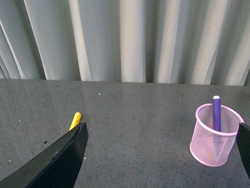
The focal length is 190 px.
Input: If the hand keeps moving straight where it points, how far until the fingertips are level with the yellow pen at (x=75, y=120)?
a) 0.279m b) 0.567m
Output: a
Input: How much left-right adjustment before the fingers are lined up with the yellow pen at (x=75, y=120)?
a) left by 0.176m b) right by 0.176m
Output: a
